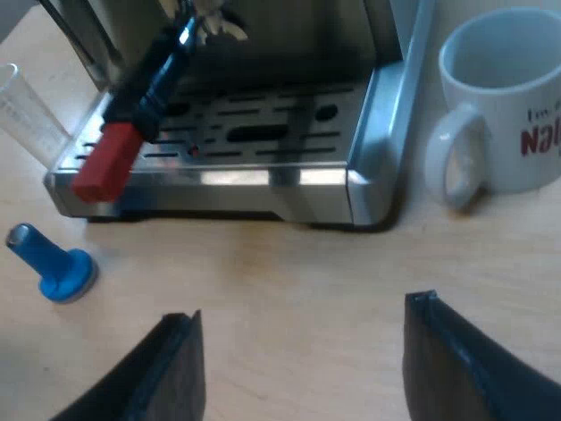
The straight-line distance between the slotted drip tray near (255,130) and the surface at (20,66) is 21.3 in.
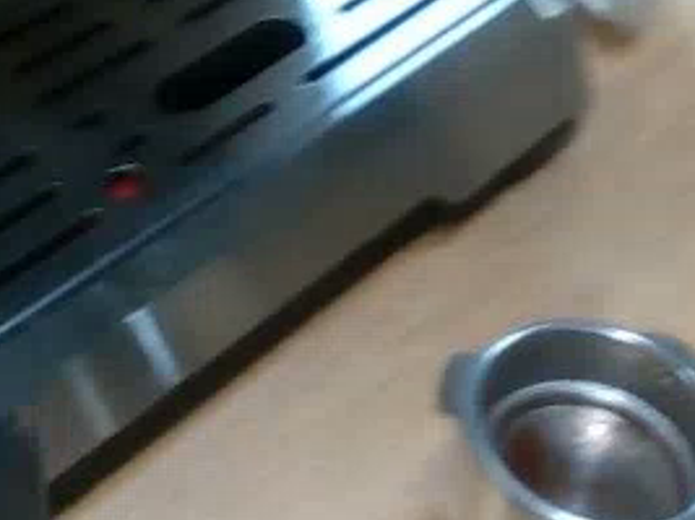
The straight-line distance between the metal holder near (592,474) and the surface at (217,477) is 4.1 in.
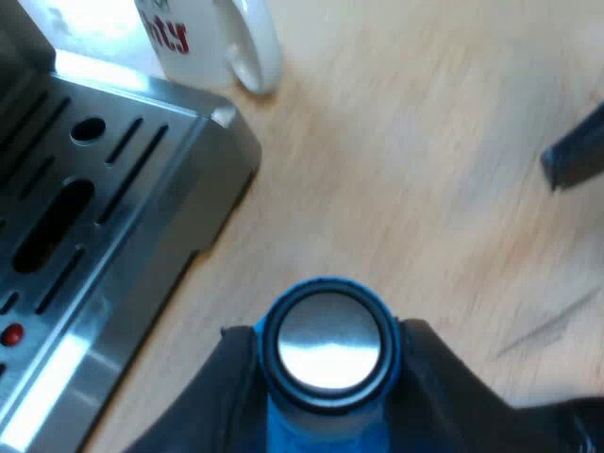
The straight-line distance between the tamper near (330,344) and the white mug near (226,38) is 11.9 in.
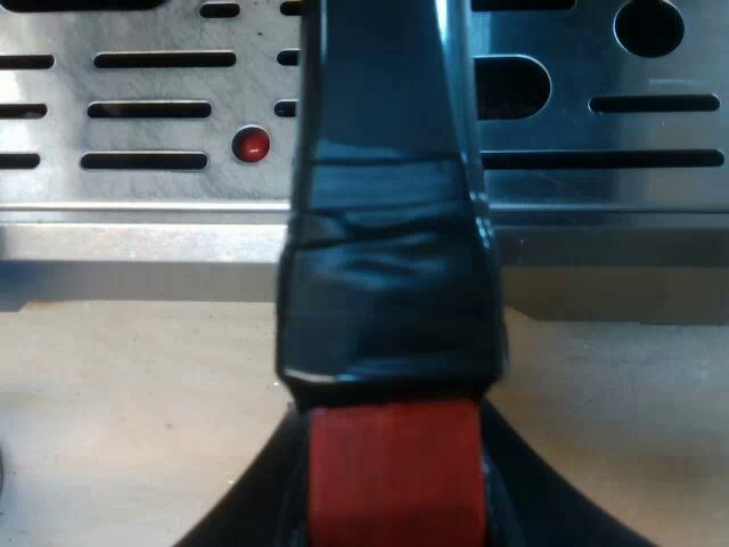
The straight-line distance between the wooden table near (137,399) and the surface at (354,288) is 7.2 in.
